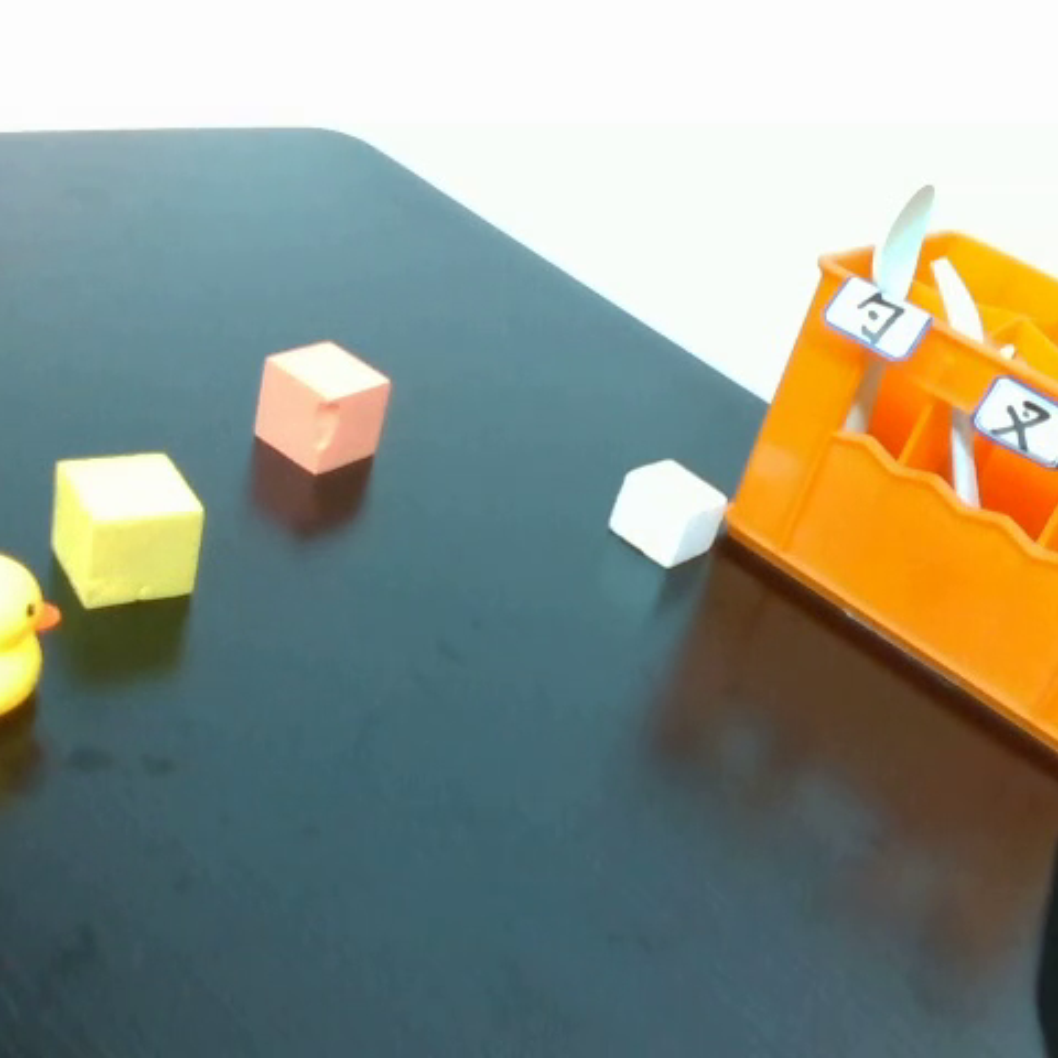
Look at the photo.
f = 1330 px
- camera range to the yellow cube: 42.9 centimetres
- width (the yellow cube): 4.8 centimetres
